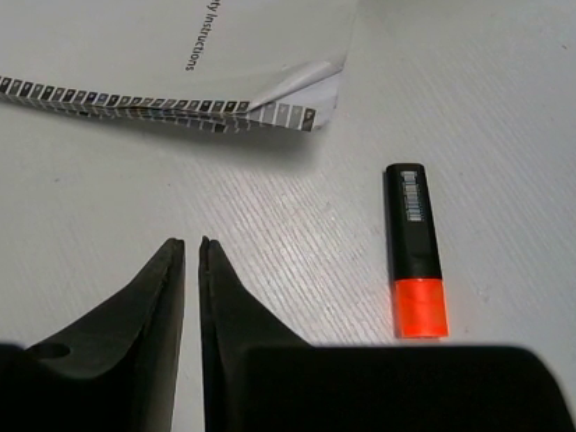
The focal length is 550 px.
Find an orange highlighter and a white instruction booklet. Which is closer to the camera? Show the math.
Orange highlighter: at (414, 264), depth ~ 31.5 cm
White instruction booklet: at (129, 10), depth ~ 38.0 cm
Comparison: 31.5 < 38.0
Closer: orange highlighter
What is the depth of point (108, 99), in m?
0.34
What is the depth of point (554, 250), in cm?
33.0
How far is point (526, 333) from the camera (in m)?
0.32
